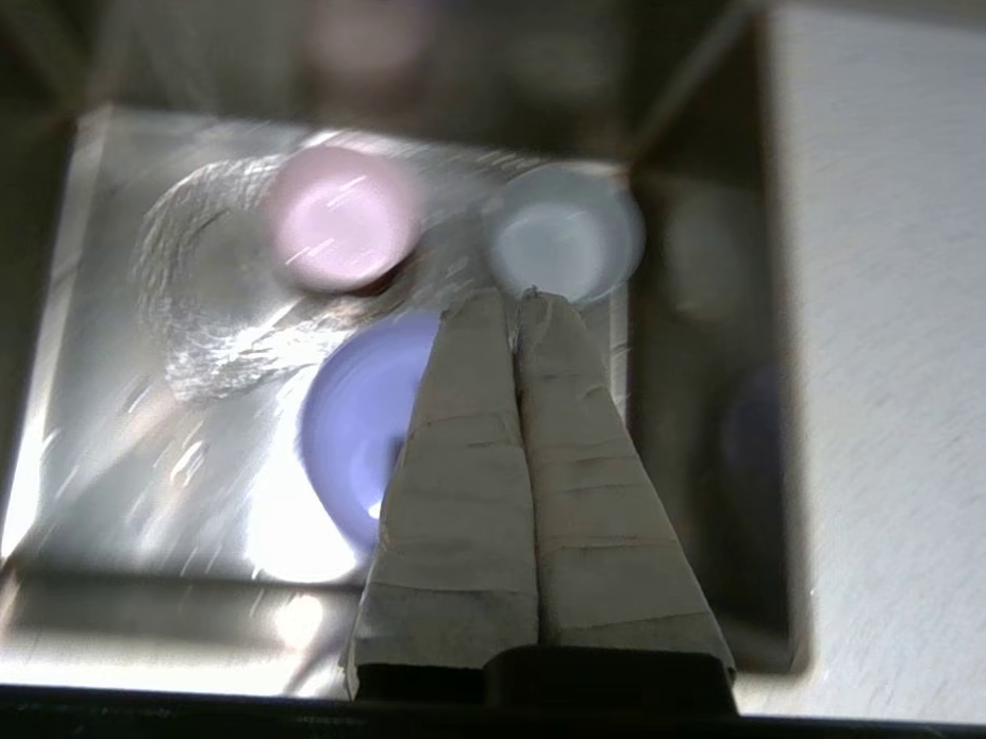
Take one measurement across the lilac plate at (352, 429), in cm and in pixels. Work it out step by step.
Physical size: about 15.6 cm
Edges: (328, 511), (384, 322)
Apparent size = sqrt((384 - 328)^2 + (511 - 322)^2) = 197 px
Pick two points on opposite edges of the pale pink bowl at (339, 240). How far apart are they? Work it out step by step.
Physical size: about 12.1 cm
Edges: (339, 148), (339, 290)
Apparent size = 290 - 148 = 142 px
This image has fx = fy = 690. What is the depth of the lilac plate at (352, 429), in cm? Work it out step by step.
Distance from the camera = focal length * physical size / apparent size = 690 * 15.6 / 197 = 54.6 cm
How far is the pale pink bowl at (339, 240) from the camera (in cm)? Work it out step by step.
Distance from the camera = focal length * physical size / apparent size = 690 * 12.1 / 142 = 58.8 cm
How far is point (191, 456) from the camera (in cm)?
53.6
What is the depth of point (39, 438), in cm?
53.0
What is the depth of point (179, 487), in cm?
52.7
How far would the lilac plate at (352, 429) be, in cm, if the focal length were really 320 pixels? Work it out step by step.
Distance from the camera = focal length * physical size / apparent size = 320 * 15.6 / 197 = 25.3 cm
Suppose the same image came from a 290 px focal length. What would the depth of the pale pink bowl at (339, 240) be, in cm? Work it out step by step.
Distance from the camera = focal length * physical size / apparent size = 290 * 12.1 / 142 = 24.7 cm
